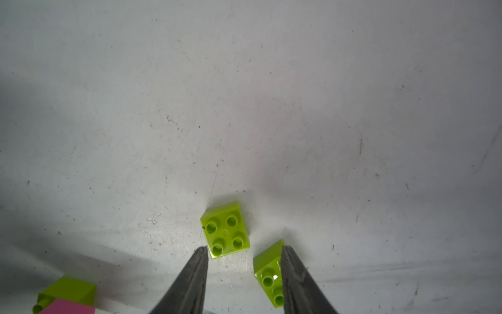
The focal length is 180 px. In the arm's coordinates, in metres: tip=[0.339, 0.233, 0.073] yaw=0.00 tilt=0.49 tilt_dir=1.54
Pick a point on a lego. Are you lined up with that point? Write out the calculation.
Lego: pixel (223, 226)
Going straight down, the gripper lands at: (245, 228)
Offset right in the image: about -0.017 m
Offset up in the image: about 0.001 m
Image right, in the arm's axes = (cos(yaw), sin(yaw)) = (cos(0.00), sin(0.00)) = (1.000, 0.000)
Image up, in the arm's axes = (-sin(yaw), cos(yaw)) = (0.000, 1.000)
Move = offset right * image right + offset up * image up = -0.017 * (1.000, 0.000) + 0.001 * (0.000, 1.000) = (-0.017, 0.001) m
New position = tip + move = (0.339, 0.233) + (-0.017, 0.001) = (0.322, 0.234) m
Distance to move = sqrt((-0.017)^2 + 0.001^2) = 0.017 m
Lined up (within 0.02 m)? 0.017 < 0.02, so yes
